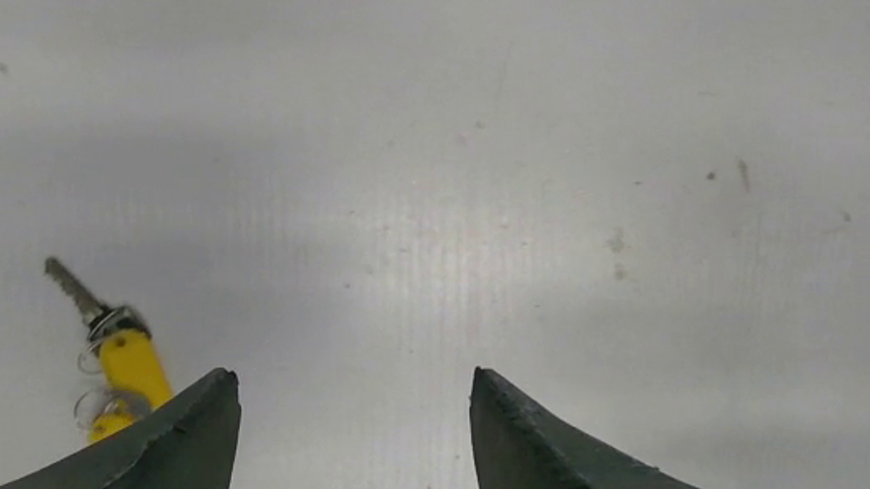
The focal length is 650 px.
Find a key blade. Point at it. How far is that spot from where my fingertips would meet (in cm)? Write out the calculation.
Where the fingertips would meet: at (357, 379), depth ≈ 14.9 cm
Key blade: at (91, 307), depth ≈ 26.7 cm
Ahead = object depth − fingertip depth = 26.7 − 14.9 = 11.8 cm
Right of the fingertips ≈ -11.0 cm
Down from the fingertips ≈ -1.6 cm
Distance = √(ahead² + right² + down²) = √(11.8² + (-11.0)² + (-1.6)²) = 16.2 cm
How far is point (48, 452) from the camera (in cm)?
27.1
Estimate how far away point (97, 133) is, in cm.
25.9
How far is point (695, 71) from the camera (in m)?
0.284
